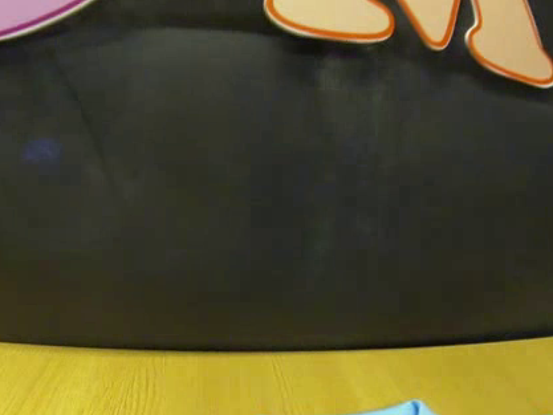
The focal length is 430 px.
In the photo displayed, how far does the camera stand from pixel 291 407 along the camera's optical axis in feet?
1.008

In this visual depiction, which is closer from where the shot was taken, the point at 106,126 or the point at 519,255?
the point at 106,126

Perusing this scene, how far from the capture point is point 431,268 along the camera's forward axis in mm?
400

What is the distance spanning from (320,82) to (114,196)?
0.200m

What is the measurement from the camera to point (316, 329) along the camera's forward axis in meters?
0.394

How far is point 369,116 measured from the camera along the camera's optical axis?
35.2cm

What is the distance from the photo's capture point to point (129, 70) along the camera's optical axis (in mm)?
307

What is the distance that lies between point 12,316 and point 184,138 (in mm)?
250

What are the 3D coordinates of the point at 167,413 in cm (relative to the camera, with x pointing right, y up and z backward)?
(-7.9, -18.0, -28.4)

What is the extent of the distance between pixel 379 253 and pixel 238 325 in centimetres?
15.3

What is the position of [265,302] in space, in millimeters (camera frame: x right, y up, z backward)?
(-8, -97, -377)

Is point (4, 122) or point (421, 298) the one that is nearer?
point (4, 122)

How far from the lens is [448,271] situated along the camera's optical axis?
1.327 ft

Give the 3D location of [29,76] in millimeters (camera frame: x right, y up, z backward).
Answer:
(-187, 133, -290)

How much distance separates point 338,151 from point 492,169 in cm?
16.8

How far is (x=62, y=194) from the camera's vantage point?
0.317 metres

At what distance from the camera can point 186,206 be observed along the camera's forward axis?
1.119 feet

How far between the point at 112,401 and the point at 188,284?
13.3 centimetres

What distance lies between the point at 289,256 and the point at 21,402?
271mm

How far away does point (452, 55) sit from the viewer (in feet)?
1.159

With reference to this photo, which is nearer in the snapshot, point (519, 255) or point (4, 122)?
point (4, 122)
